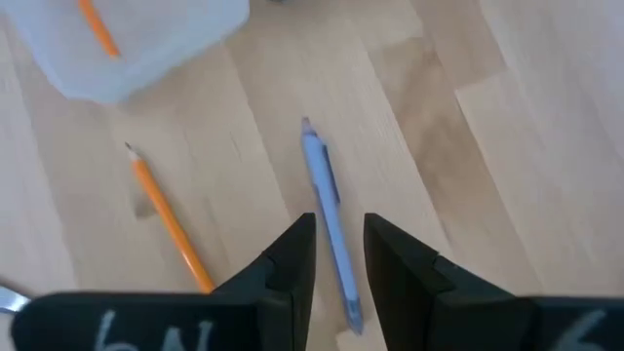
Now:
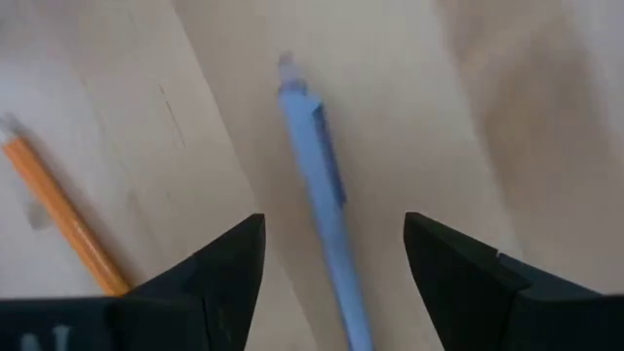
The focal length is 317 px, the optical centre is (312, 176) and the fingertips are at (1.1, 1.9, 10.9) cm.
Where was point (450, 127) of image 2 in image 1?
[398, 159]
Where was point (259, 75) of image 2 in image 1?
[290, 127]
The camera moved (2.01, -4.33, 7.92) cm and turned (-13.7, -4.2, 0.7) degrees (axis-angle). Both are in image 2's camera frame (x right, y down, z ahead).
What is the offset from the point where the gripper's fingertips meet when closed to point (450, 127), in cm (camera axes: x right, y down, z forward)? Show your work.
In image 1: (398, 159)
Lens distortion: small
With the camera's turn undone = (398, 159) rotated by (13.7, 4.2, -0.7) degrees = (427, 78)
Parallax in y = 78 - 127 = -49 px
Pixels from centre = 78 - 176 = -98 px
Depth = (focal length × move down - pixels from centre × move ahead) / parallax = (317 × (-4.33) - (-98) × 7.92) / (-49) = (-1372.61 - (-776.16)) / (-49) = -596.45 / (-49) = 12.2 cm
Right of the camera = (x - centre x) × depth / focal length = (450 - 312) × 12.2 / 317 = 5.3 cm
Down from the camera = (y - centre y) × depth / focal length = (127 - 176) × 12.2 / 317 = -1.9 cm
Offset = (right, down, depth) - fingertips = (5.3, -1.9, 12.2) - (1.1, 1.9, 10.9) = (4.2, -3.8, 1.3) cm
Between the fingers? no
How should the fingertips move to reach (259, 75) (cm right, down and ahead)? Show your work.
In image 1: (290, 127)
Lens distortion: small
With the camera's turn undone = (290, 127) rotated by (13.7, 4.2, -0.7) degrees = (312, 45)
Parallax in x = 312 - 259 = 53 px
Pixels from centre = 312 - 312 = 0 px
Depth = (focal length × move right - pixels from centre × move ahead) / parallax = (317 × 2.01 - 0 × 7.92) / 53 = (637.17 - 0) / 53 = 637.17 / 53 = 12.0 cm
Right of the camera = (x - centre x) × depth / focal length = (259 - 312) × 12.0 / 317 = -2.0 cm
Down from the camera = (y - centre y) × depth / focal length = (75 - 176) × 12.0 / 317 = -3.8 cm
Offset = (right, down, depth) - fingertips = (-2.0, -3.8, 12.0) - (1.1, 1.9, 10.9) = (-3.1, -5.7, 1.1) cm
Between the fingers? no
